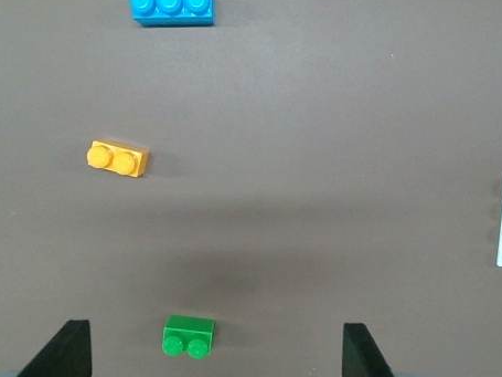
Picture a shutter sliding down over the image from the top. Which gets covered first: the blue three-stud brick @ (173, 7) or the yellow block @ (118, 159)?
the blue three-stud brick

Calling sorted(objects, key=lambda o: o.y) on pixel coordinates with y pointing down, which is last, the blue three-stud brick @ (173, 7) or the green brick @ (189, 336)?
the green brick

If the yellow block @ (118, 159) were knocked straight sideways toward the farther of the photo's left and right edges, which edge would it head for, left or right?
right

